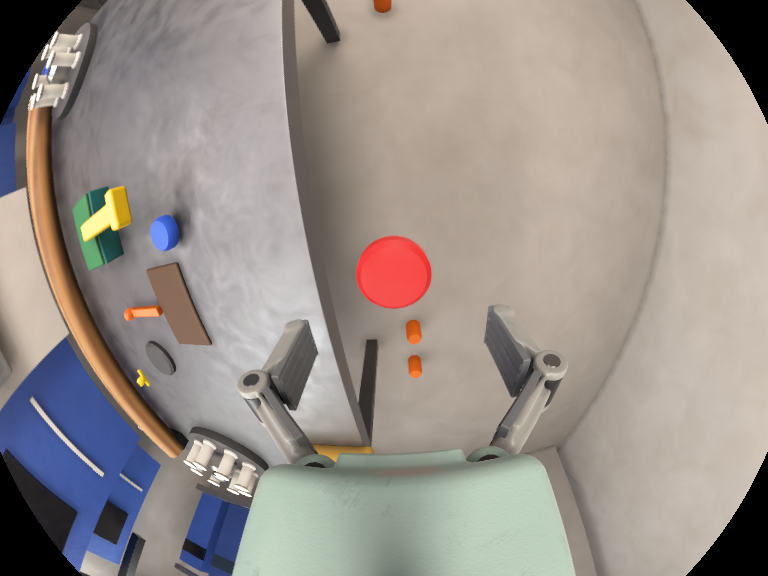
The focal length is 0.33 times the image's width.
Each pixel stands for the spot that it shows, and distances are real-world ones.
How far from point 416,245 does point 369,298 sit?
0.219 ft

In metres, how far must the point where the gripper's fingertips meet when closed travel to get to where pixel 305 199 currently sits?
0.223

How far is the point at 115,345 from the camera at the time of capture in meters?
0.420

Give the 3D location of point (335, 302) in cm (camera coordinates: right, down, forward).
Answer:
(-22.7, 6.8, 116.0)

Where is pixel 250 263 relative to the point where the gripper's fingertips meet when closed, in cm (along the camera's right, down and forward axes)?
(-18.5, -5.6, 16.6)

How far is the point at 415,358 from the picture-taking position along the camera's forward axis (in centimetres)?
127.0

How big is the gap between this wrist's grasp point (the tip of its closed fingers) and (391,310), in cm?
104.0

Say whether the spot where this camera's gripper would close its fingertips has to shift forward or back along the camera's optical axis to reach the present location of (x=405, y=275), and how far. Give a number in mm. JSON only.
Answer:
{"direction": "forward", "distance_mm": 91}

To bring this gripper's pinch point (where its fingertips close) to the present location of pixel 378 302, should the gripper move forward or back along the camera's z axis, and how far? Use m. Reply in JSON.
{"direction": "forward", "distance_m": 0.104}

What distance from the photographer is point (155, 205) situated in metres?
0.258

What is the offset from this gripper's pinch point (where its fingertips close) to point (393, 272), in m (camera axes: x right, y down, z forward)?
(0.000, -0.037, 0.090)

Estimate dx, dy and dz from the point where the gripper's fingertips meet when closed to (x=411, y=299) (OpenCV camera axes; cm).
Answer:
(1.8, -1.3, 10.2)

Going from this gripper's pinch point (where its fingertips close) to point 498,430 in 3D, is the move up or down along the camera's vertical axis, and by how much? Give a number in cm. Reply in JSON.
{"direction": "down", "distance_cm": 2.2}

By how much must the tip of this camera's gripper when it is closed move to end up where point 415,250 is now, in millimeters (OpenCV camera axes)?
(19, -56, 82)

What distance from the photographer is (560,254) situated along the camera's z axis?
1011 millimetres

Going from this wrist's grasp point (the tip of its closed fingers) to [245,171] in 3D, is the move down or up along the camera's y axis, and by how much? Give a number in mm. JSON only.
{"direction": "up", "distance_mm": 162}

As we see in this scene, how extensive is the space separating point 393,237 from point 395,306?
65 millimetres

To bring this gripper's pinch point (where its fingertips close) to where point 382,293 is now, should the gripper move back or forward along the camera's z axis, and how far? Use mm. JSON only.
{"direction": "forward", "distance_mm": 100}

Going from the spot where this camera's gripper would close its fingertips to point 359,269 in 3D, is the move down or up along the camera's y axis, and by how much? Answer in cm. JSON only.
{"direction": "up", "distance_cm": 4.0}

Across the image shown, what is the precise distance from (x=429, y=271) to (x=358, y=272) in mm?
65
